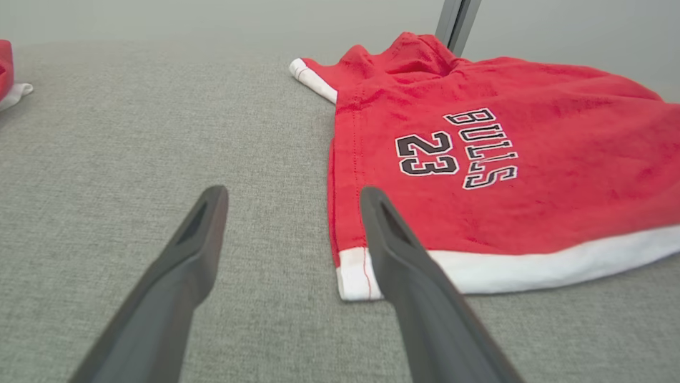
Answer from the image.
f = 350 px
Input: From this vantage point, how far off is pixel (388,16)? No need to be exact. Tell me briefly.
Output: Approximately 62 centimeters.
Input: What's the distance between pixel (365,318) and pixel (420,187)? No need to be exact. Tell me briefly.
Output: approx 8 centimeters
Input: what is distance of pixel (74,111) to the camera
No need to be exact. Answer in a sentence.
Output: That's 24 centimeters.
